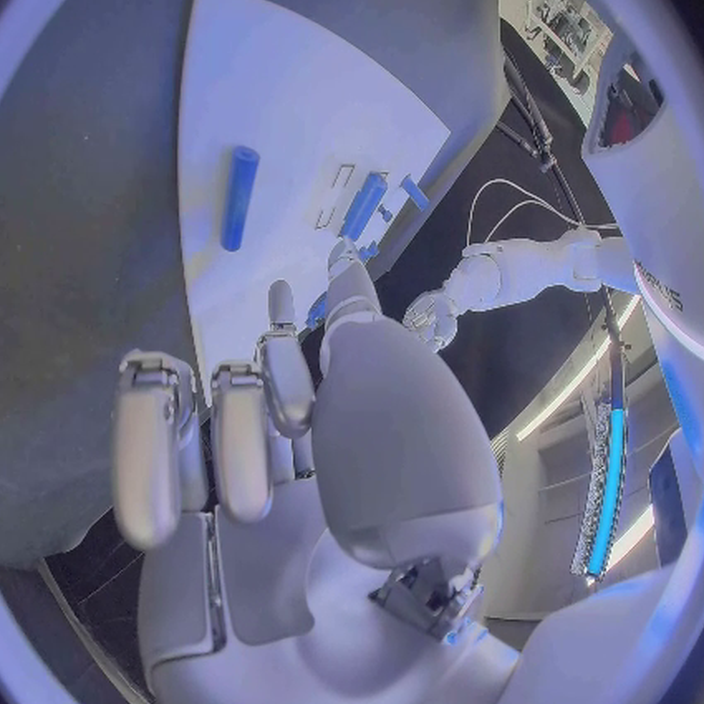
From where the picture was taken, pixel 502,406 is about 1110 mm away.
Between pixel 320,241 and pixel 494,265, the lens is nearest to pixel 320,241.
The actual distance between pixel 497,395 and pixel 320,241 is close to 1240 mm.
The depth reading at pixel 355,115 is 126 mm.
